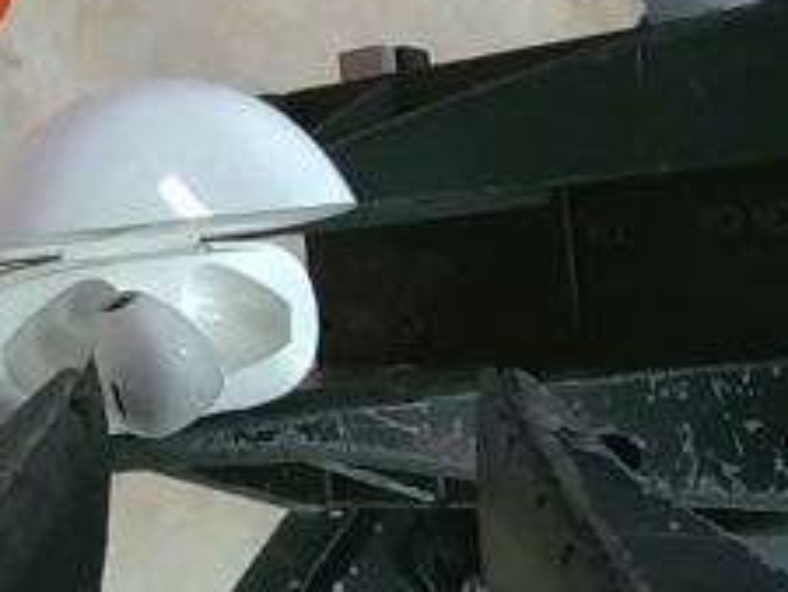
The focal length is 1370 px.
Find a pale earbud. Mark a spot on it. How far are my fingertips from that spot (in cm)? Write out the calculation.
Where the fingertips would meet: pixel (296, 406), depth ≈ 14.9 cm
Pale earbud: pixel (155, 359), depth ≈ 15.6 cm
Ahead = object depth - fingertip depth = 15.6 - 14.9 = 0.7 cm
Right of the fingertips ≈ -1.6 cm
Down from the fingertips ≈ -0.4 cm
Total distance = √(ahead² + right² + down²) = √(0.7² + (-1.6)² + (-0.4)²) = 1.8 cm
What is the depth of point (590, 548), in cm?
9.5
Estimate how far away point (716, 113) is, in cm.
18.2
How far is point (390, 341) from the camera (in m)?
0.227
